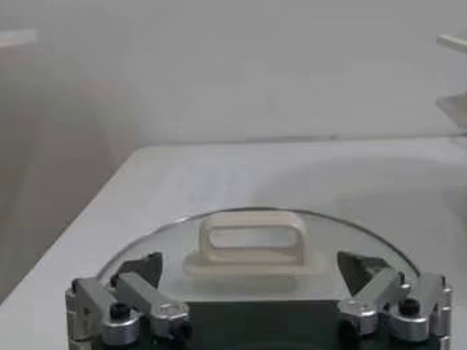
**Question:** How far is it from the whitish handle @ <226, 222> over to the lid @ <243, 255>? Reply in plain English.
**Answer:** In the real scene, the whitish handle @ <226, 222> and the lid @ <243, 255> are separated by 1.3 inches, point to point.

**Question:** Please check if the whitish handle @ <226, 222>'s width goes beyond 3 inches.
**Answer:** No

**Question:** Tell me the distance from the viewpoint to the whitish handle @ <226, 222>. Reply in plain English.
**Answer:** The distance from the camera to the whitish handle @ <226, 222> is 14.3 inches.

**Question:** How much length does the whitish handle @ <226, 222> have? Reply in plain English.
**Answer:** The maximum extent of the whitish handle @ <226, 222> is roughly 3.4 inches.

